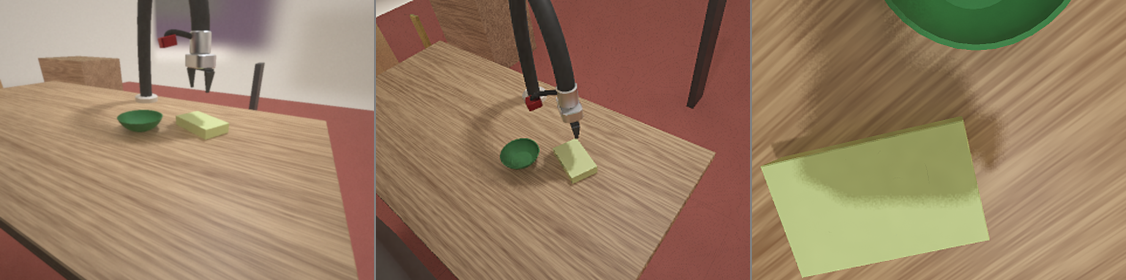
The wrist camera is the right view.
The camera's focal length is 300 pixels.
greater camera distance (the box at (879, 198), the spot at pixel (780, 235)): The spot at pixel (780, 235).
the spot at pixel (765, 252) depth: 22.7 centimeters.
distance between the spot at pixel (988, 117) and the box at (879, 198): 9.0 centimeters.
distance from camera to the spot at pixel (786, 165): 18.5 centimeters.
the spot at pixel (1125, 184) camera depth: 20.6 centimeters.
the spot at pixel (918, 124) distance to camera: 20.5 centimeters.
range to the spot at pixel (993, 254): 21.9 centimeters.
sensor-to-spot at pixel (988, 117) distance: 20.2 centimeters.
